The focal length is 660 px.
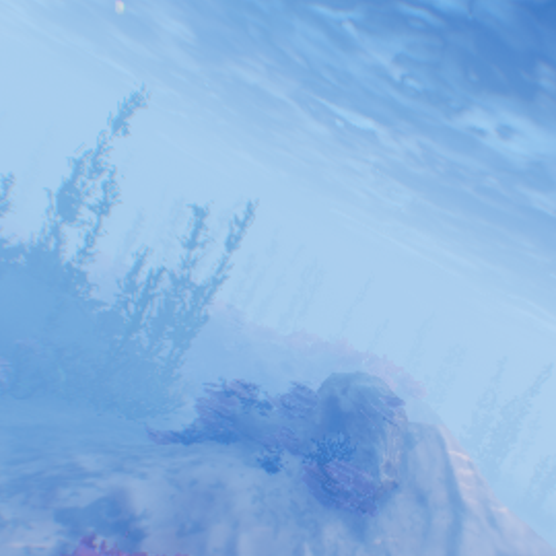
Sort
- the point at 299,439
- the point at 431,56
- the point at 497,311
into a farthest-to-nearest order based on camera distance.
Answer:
the point at 497,311 > the point at 431,56 > the point at 299,439

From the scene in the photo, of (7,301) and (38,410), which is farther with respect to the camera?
(7,301)

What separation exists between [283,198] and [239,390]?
59853 millimetres

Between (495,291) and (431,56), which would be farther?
(495,291)

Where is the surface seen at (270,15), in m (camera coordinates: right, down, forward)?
(0.03, -7.69, 22.12)

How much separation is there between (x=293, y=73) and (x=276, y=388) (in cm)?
1200

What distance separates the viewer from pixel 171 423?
21.3m

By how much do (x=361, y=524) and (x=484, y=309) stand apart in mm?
65253

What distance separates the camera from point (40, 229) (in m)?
56.5

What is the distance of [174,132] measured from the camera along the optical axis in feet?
226

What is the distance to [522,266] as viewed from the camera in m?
37.7

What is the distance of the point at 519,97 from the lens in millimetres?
17093

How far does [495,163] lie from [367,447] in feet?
43.6

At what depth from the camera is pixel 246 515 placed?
12.0 meters

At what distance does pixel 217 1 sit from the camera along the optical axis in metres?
23.8

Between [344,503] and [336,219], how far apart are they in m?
54.5

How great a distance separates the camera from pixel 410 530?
12.5 m

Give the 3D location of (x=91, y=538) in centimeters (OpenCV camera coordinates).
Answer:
(-283, 406, 1014)

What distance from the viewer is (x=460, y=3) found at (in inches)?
577

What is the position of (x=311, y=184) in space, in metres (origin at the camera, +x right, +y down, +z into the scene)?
(2.95, -6.60, 51.98)

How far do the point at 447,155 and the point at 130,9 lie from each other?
1511 centimetres

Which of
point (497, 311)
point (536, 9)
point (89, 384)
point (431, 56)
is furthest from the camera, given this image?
point (497, 311)

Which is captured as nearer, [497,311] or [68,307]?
[68,307]
